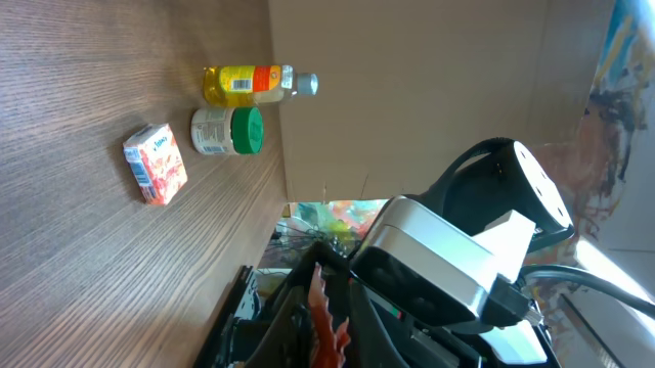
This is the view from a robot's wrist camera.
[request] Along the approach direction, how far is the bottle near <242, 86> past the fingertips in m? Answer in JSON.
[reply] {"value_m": 0.420}
